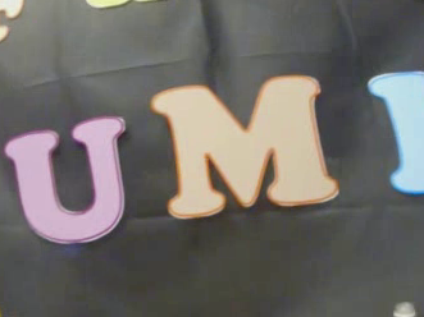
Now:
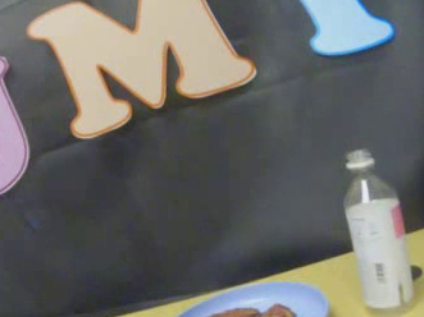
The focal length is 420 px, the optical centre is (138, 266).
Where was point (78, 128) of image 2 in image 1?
[175, 207]
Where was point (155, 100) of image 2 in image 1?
[247, 199]
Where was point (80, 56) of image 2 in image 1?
[192, 140]
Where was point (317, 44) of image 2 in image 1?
[396, 179]
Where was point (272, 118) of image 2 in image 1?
[338, 238]
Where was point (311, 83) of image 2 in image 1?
[381, 214]
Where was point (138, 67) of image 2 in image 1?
[241, 165]
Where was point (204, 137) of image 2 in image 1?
[277, 240]
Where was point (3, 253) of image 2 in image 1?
[72, 295]
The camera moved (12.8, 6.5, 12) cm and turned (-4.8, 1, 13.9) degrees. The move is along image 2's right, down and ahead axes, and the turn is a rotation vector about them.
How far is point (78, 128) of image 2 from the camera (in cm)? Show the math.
Same point in image 1: (175, 207)
Lens distortion: too large to triangulate
Estimated depth: about 75.2 cm
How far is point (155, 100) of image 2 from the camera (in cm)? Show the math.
Same point in image 1: (247, 199)
Lens distortion: too large to triangulate
Estimated depth: about 70.7 cm
